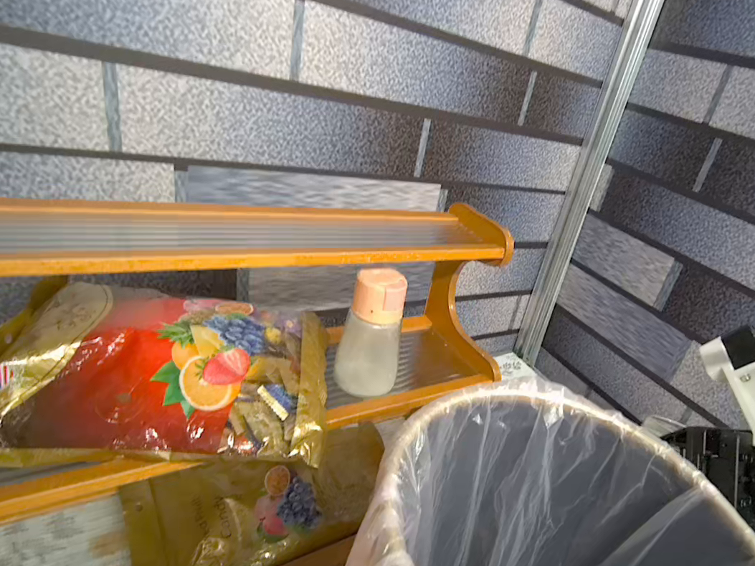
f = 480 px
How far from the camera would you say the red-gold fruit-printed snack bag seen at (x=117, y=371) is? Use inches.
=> 13.8 inches
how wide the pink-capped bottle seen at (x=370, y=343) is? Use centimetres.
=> 5.3 centimetres
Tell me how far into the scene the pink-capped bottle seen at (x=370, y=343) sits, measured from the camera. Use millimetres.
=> 463 millimetres
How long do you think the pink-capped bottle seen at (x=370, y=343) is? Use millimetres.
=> 122 millimetres
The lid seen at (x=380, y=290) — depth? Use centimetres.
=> 43.7 centimetres
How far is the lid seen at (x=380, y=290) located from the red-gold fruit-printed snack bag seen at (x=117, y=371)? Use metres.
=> 0.211 metres
